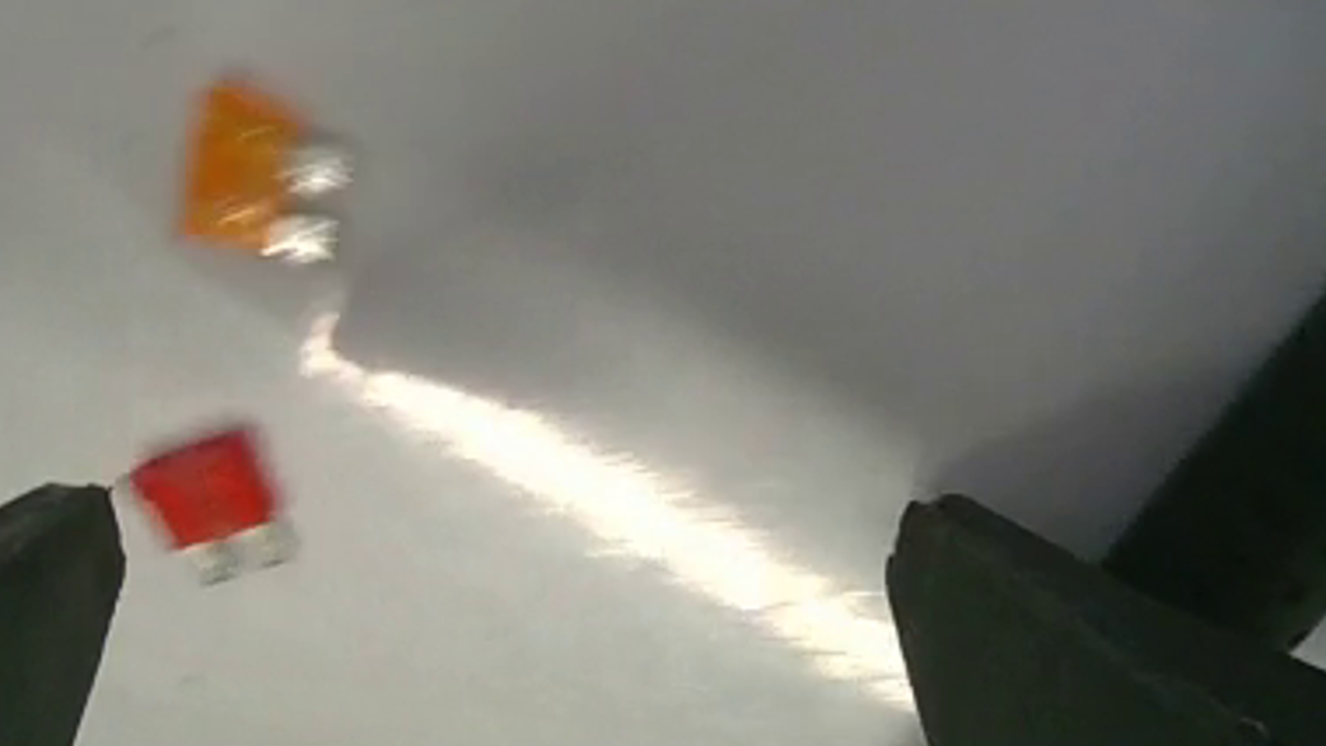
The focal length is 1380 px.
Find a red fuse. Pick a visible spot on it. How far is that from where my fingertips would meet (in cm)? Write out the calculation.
Where the fingertips would meet: at (478, 522), depth ≈ 14.9 cm
Red fuse: at (215, 495), depth ≈ 18.4 cm
Ahead = object depth - fingertip depth = 18.4 - 14.9 = 3.5 cm
Right of the fingertips ≈ -3.7 cm
Down from the fingertips ≈ 0.1 cm
Distance = √(ahead² + right² + down²) = √(3.5² + (-3.7)² + 0.1²) = 5.1 cm
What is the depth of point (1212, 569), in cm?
13.7
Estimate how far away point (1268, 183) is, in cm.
12.9
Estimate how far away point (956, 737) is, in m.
0.13
